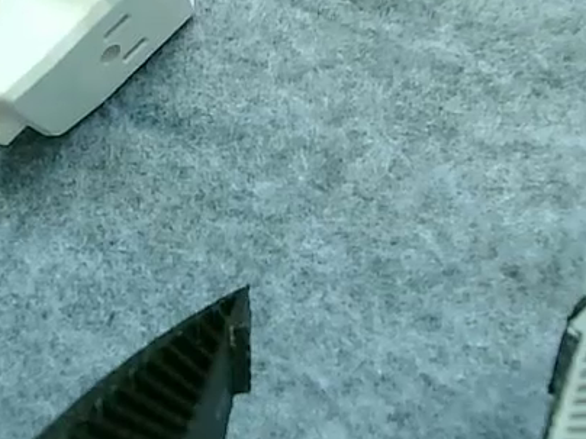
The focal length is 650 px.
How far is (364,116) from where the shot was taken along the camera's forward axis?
0.15m

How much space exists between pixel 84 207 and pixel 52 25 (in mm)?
42

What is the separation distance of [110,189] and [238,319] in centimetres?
5.2

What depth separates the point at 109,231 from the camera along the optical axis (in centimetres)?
15.1

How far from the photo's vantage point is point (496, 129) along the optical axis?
14.8 centimetres

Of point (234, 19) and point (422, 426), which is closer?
point (422, 426)

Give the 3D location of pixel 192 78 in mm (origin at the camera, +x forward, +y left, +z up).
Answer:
(157, 24, 34)

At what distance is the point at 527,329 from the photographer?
5.43 inches

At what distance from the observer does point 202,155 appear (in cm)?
15.3

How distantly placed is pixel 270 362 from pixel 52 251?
5.7 centimetres

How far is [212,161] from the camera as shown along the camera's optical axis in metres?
0.15

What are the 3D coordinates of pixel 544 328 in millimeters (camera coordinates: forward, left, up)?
(138, -53, -23)

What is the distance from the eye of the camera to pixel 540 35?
0.15 meters

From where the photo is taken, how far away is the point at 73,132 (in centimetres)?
15.7

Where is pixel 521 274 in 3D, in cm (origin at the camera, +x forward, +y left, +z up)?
(14.1, -4.9, -1.2)

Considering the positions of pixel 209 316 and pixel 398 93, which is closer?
pixel 209 316

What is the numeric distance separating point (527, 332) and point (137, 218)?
0.09 m

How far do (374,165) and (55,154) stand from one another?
7.6 centimetres

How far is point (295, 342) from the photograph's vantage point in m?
0.14

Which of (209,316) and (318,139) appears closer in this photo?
(209,316)

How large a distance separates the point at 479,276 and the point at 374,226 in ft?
0.08
